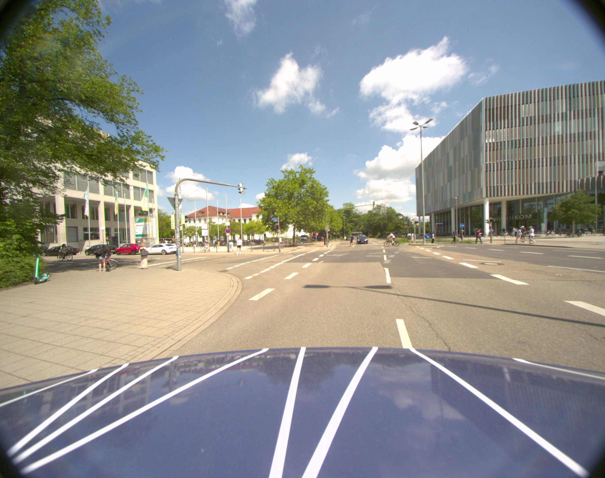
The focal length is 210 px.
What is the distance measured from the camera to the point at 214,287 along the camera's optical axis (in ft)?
25.6

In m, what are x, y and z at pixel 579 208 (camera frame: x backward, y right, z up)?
(-26.49, 34.43, 4.07)

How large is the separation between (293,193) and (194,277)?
70.3 ft

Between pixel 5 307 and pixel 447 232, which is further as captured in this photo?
pixel 447 232

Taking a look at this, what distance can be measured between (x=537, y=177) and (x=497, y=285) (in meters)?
54.4

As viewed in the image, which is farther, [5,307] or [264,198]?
[264,198]

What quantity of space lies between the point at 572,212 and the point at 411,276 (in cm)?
3559

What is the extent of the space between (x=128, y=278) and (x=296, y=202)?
23462 millimetres

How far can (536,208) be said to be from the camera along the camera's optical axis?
44.8m

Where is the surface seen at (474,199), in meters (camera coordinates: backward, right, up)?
(-46.44, 37.37, 9.12)

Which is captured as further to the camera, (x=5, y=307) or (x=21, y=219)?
(x=21, y=219)

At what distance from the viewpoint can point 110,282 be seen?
9.08 m

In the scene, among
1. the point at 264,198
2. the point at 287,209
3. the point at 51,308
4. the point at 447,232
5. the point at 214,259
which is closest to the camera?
the point at 51,308

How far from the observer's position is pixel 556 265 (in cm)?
931

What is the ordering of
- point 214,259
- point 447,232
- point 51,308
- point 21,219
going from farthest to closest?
point 447,232
point 214,259
point 21,219
point 51,308

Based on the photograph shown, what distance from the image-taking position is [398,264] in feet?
37.7

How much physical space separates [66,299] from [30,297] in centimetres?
161

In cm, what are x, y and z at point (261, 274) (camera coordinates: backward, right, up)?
(-1033, -204, -161)

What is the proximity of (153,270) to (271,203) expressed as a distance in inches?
673

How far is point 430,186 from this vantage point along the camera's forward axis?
71.1 meters

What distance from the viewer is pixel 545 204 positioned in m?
51.3

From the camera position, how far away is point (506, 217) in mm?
49419

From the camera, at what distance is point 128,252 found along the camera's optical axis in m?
27.6
